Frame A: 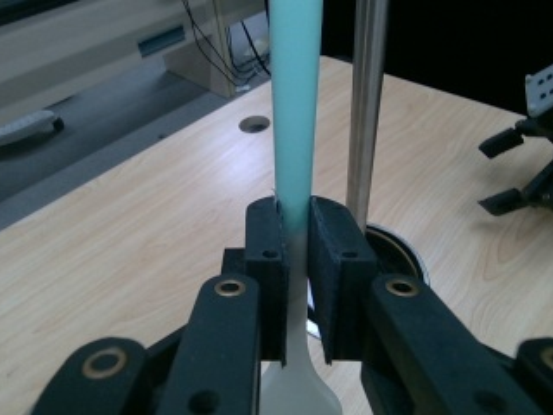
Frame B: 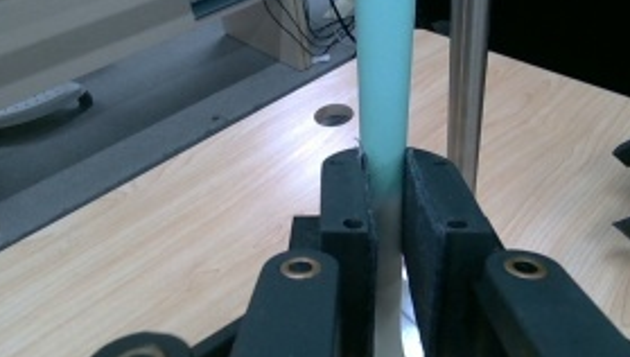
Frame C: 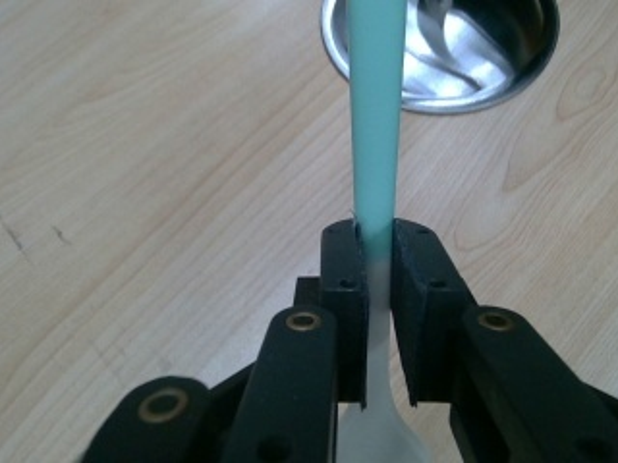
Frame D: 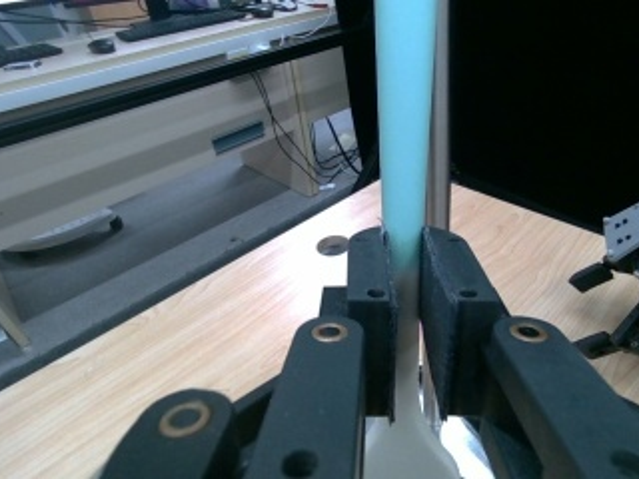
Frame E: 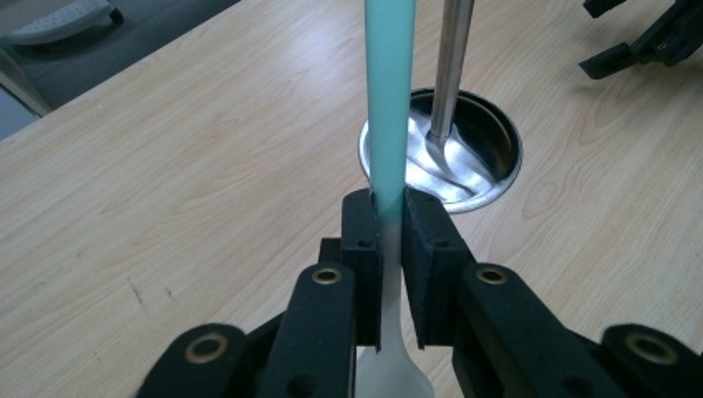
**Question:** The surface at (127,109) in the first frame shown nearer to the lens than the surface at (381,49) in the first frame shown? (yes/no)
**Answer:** No

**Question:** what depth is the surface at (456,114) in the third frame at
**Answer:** About 23.9cm

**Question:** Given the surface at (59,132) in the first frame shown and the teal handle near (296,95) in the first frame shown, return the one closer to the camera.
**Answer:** The teal handle near (296,95) in the first frame shown

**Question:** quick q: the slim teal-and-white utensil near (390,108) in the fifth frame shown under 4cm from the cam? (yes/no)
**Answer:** No

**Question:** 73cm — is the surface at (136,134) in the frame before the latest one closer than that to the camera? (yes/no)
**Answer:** No

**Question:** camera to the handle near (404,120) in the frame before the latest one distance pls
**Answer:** About 8.3cm

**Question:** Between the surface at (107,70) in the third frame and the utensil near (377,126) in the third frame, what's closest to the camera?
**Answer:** The utensil near (377,126) in the third frame

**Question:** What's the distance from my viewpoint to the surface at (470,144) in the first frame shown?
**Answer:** About 51.2cm

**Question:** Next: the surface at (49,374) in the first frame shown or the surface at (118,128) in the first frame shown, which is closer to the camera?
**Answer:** The surface at (49,374) in the first frame shown

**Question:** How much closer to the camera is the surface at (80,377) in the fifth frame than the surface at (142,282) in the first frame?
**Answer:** 13.3cm

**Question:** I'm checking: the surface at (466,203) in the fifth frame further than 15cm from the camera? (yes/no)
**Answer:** Yes

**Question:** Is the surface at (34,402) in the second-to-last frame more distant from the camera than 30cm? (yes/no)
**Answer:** Yes

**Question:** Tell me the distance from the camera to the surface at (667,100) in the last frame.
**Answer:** About 33.7cm

